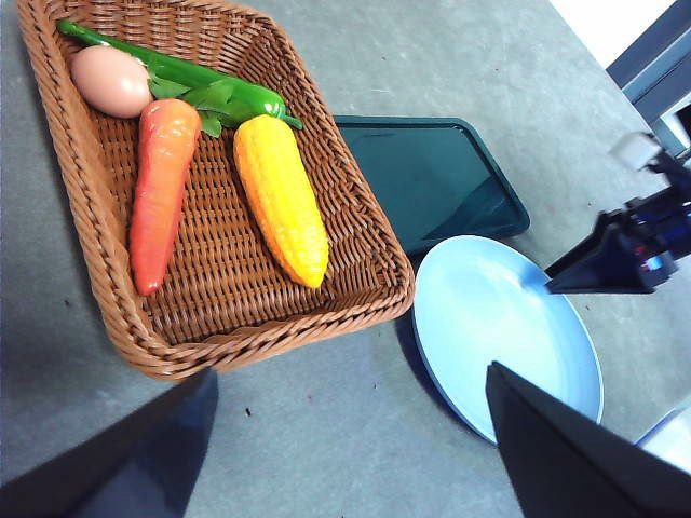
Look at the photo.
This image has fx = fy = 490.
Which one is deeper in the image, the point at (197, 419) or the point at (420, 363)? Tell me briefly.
Probably the point at (420, 363).

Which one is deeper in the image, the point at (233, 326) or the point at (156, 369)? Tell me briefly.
Probably the point at (233, 326).

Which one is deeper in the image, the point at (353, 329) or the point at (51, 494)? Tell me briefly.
Probably the point at (353, 329).

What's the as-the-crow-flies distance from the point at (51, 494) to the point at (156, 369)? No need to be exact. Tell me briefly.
Somewhere around 18 cm.

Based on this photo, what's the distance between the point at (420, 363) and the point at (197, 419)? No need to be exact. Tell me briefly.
That's roughly 30 cm.

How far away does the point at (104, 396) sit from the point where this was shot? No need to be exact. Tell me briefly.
About 28 cm.

